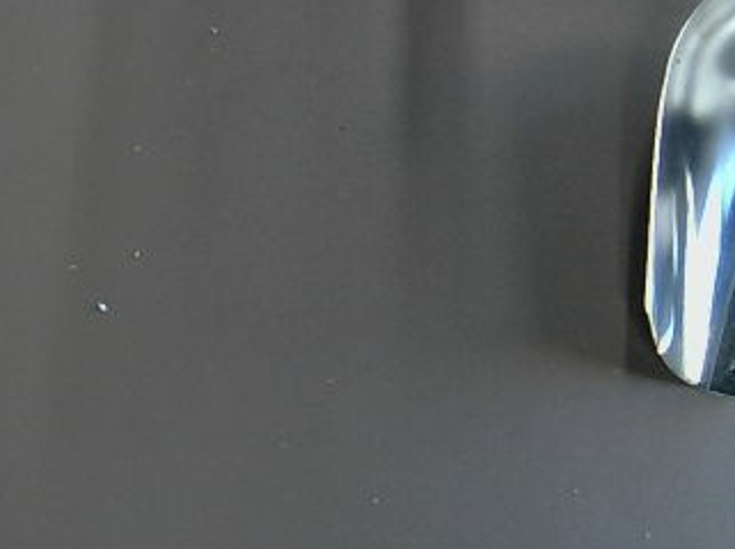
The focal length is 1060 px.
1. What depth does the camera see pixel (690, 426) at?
37.9 centimetres
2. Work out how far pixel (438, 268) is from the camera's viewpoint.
39.2 centimetres
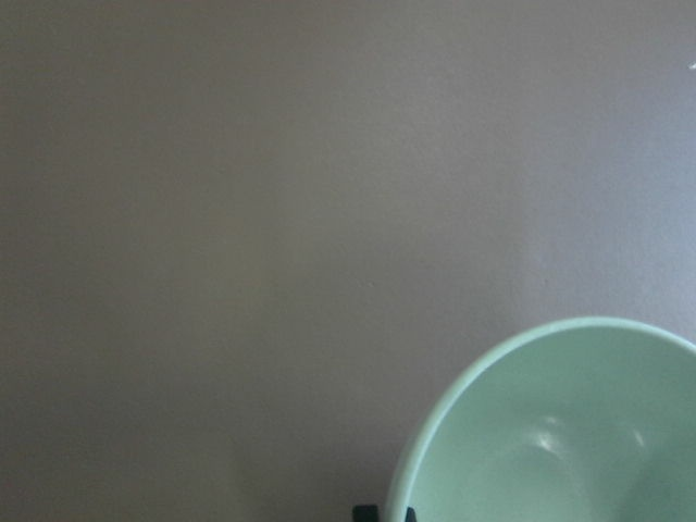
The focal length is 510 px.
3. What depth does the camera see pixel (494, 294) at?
24.8 centimetres
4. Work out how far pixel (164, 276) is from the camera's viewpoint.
21.4 centimetres
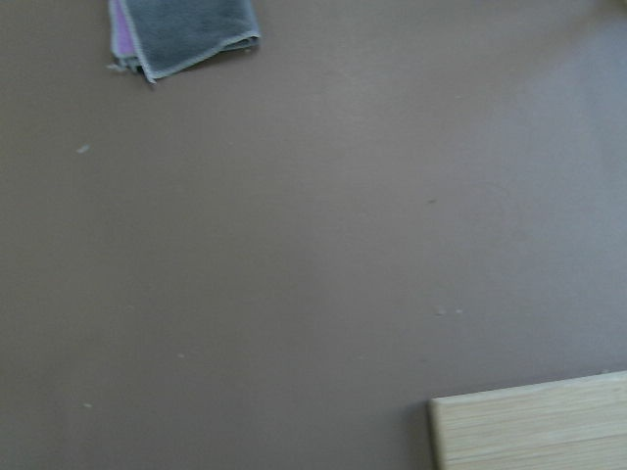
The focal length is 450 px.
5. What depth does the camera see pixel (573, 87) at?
41.9 centimetres
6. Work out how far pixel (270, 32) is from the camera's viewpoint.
42.2 centimetres
